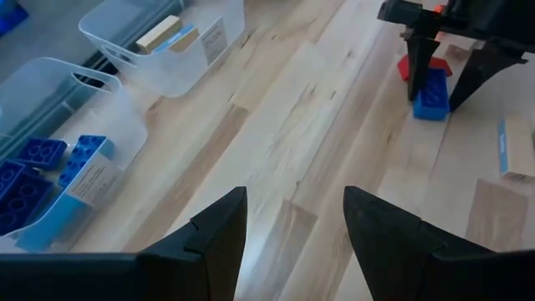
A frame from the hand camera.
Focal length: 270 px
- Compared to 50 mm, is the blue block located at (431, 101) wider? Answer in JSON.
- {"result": false}
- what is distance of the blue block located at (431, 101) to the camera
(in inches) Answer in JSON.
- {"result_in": 12.2}
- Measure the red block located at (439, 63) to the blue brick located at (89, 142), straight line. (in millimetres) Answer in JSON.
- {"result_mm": 448}
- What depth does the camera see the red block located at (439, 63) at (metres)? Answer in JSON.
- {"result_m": 0.353}
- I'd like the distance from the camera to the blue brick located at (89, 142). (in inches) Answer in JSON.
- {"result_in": 12.4}
